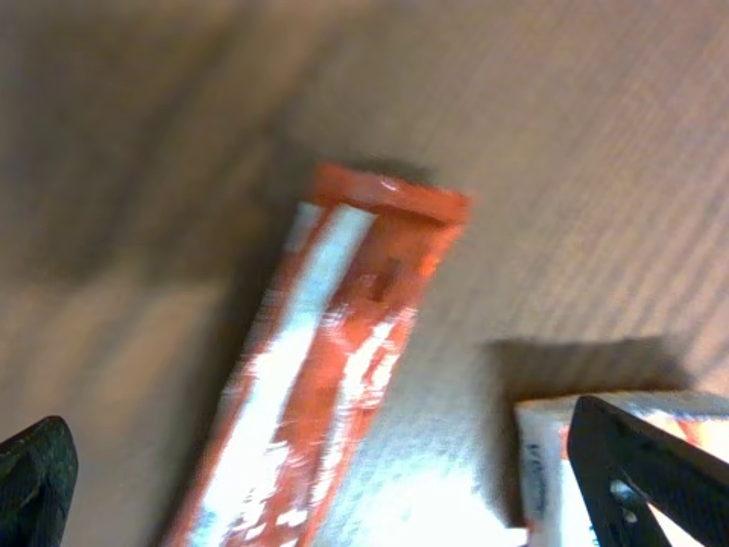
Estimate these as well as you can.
[INFO] jaw alignment to the orange packet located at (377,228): 0.020 m right, then 0.021 m up
[INFO] fingertip advance needed to reach the orange packet: 0.069 m
